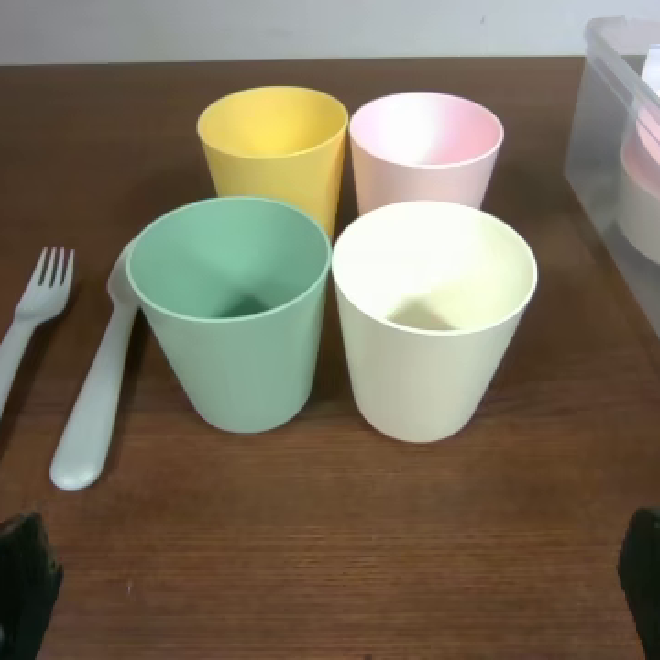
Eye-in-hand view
(1) Along the hand's own axes, what displacement gets it to the pink cup at (426, 136) (cm)? Format: JSON Positive means right and up and forward.
Solution: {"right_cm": 4.5, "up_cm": 2.4, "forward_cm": 27.5}
(2) Give the lateral move that would center the gripper on the teal cup at (230, 257). Give it in cm. Format: JSON Use signs: + is right.
Solution: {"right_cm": -5.2}
(3) Teleop check — nudging the hand 9.9 centimetres forward, would it still be short of the teal cup at (230, 257)? Format: JSON
Solution: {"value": true}
